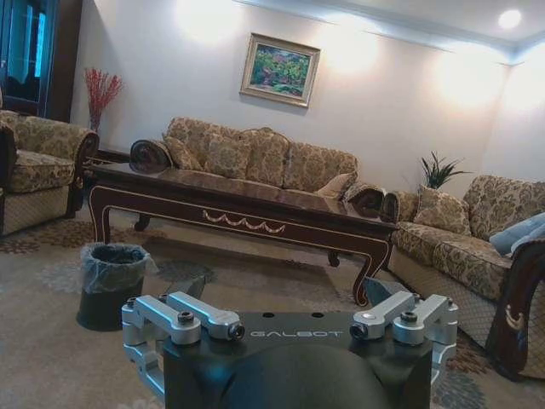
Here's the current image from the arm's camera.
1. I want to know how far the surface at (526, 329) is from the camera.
4.6 ft
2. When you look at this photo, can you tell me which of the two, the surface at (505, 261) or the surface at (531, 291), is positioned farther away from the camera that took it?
The surface at (505, 261)
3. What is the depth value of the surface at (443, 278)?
6.6 ft
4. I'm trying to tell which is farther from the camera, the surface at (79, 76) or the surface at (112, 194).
The surface at (79, 76)
